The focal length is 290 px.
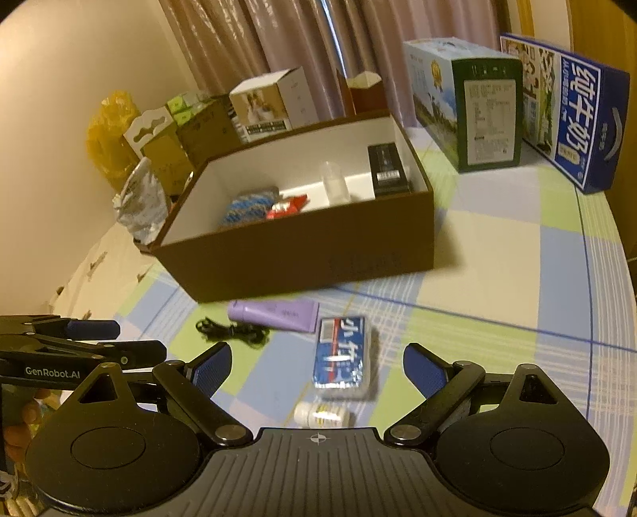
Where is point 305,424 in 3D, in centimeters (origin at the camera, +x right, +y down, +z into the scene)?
(-1.1, 13.7, 25.0)

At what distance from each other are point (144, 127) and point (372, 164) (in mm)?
1428

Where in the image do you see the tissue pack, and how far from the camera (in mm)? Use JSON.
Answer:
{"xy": [342, 357], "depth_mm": 276}

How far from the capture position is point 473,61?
0.29 meters

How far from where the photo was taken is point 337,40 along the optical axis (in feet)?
3.54

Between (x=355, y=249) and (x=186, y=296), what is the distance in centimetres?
28.5

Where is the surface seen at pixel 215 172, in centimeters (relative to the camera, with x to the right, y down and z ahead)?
(-19.2, -19.4, 51.1)

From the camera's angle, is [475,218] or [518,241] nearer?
[518,241]

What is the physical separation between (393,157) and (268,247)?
0.21 meters

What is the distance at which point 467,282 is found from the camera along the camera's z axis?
0.32 meters

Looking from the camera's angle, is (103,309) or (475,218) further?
(103,309)

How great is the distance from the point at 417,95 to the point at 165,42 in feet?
6.11

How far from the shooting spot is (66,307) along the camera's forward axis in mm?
1099

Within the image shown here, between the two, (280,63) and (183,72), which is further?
(183,72)

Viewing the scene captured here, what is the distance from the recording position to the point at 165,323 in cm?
41.4

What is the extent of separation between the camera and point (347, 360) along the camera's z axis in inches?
10.77

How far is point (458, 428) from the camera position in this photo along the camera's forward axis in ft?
0.18

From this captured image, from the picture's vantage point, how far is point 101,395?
66 mm
